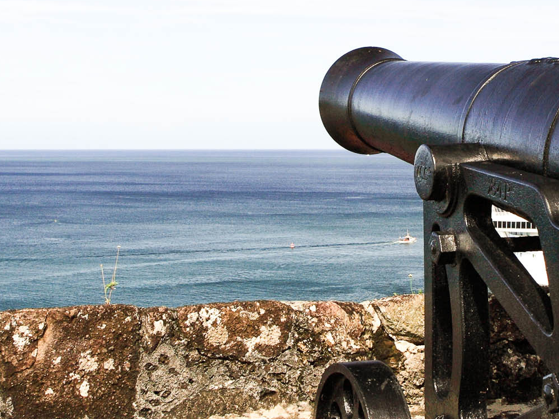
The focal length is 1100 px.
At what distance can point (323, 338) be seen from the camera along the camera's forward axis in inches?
170

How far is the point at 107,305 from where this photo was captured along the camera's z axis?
4.23 m

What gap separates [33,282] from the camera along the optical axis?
167 ft

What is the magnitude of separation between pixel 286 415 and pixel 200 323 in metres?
0.50

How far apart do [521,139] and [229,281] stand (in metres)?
47.1

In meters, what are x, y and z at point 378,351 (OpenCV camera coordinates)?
(0.39, 0.56, 4.36)

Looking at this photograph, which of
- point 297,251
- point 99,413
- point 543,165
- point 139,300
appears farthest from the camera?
point 297,251

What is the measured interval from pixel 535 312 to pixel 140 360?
5.69 ft

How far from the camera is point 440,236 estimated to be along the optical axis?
349 centimetres

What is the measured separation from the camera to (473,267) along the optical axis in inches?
135

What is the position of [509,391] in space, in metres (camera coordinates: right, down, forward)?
(0.90, 0.71, 4.23)

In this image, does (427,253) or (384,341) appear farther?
(384,341)

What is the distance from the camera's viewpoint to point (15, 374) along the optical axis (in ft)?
13.3

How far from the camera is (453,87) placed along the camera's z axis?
12.7ft

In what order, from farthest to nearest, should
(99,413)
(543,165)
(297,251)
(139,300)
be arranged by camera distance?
(297,251) > (139,300) > (99,413) > (543,165)

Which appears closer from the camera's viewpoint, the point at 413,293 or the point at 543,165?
the point at 543,165

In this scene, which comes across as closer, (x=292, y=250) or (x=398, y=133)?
(x=398, y=133)

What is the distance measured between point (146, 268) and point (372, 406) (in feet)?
174

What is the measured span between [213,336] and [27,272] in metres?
52.1

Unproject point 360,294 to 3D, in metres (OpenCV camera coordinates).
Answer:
(3.24, 3.38, 43.68)

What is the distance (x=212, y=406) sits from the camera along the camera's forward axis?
168 inches

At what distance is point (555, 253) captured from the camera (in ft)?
9.01

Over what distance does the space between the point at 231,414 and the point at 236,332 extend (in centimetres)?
32
